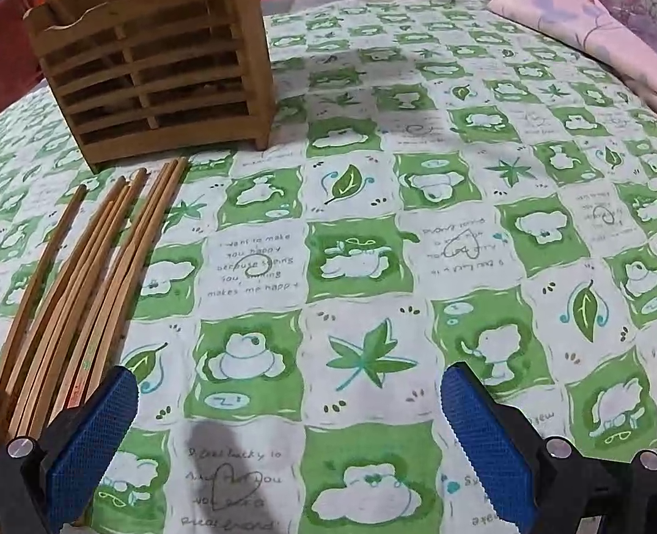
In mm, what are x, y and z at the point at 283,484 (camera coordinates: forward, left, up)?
(106, 13, -70)

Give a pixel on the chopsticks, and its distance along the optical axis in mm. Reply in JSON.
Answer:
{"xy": [88, 287], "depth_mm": 163}

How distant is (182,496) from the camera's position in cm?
10.3

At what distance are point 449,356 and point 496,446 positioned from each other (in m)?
0.053

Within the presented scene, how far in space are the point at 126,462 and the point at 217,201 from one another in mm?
138

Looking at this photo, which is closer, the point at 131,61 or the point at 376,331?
the point at 376,331

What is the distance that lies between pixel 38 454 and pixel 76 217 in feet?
0.639

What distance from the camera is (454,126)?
8.69 inches

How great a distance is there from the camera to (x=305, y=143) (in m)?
0.221

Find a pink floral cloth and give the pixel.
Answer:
(655,79)

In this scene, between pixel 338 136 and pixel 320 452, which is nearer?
pixel 320 452

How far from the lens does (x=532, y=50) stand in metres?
0.316

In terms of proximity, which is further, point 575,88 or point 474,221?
point 575,88

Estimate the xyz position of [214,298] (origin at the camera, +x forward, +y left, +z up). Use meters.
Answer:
(0.154, 0.048, -0.013)

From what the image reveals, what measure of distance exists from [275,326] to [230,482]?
2.43 inches

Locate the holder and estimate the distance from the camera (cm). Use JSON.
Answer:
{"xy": [155, 73], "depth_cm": 18.9}

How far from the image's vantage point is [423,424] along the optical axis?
0.115 metres

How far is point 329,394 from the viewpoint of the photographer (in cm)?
12.5

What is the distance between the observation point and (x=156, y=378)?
0.133m

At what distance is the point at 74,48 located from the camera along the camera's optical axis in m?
0.165
